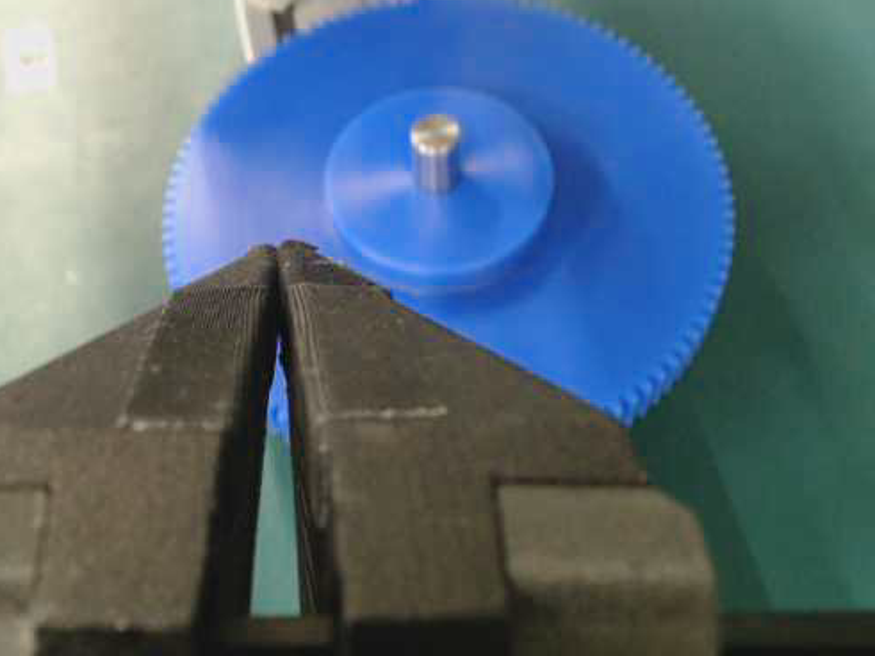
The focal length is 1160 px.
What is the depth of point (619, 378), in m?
0.27
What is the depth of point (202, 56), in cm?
41.6
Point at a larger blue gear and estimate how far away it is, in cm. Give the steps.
Location: (576, 255)
Endpoints: (214, 103), (729, 258)
Span in the image = √((729 - 214)² + (258 - 103)²) = 538 px
Real span ≈ 14.6 cm
Distance = focal length × real span / span in the image = 1160 × 14.6 / 538 = 31.5 cm
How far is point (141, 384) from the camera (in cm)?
9.8
